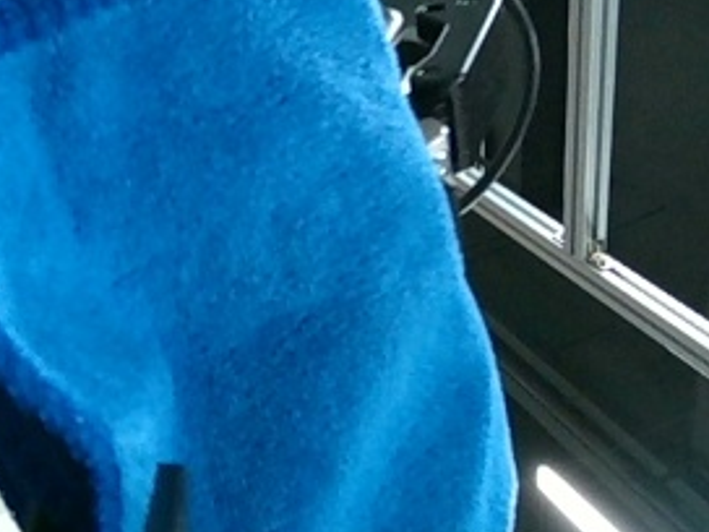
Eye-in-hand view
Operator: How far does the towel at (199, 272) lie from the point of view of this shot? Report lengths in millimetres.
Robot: 163
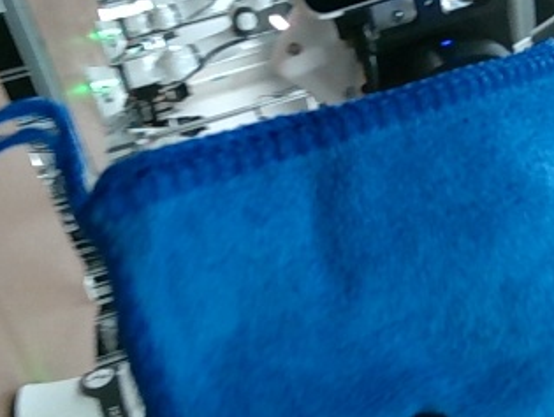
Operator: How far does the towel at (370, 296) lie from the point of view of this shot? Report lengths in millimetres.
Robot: 148
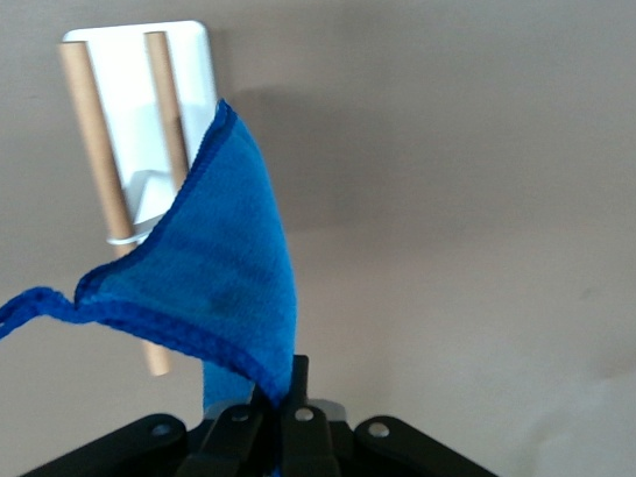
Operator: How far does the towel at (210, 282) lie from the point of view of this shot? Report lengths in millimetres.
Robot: 132
